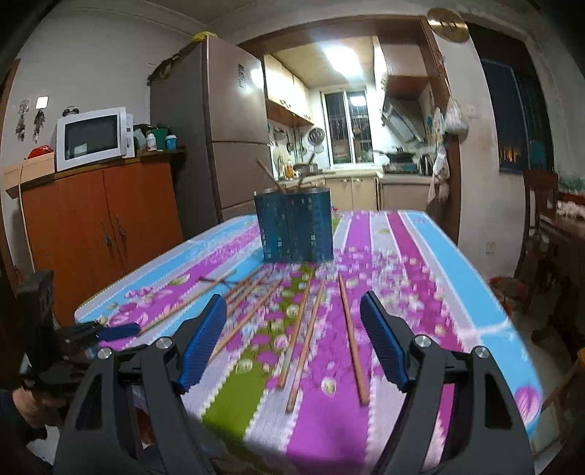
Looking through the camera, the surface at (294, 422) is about 13.8 centimetres away.
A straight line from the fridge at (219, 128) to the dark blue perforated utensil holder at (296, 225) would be 88.9 centimetres long.
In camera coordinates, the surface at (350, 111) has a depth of 320.1 centimetres.
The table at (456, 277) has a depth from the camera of 29.8 centimetres.
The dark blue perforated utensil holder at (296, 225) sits 40.6 centimetres from the camera.
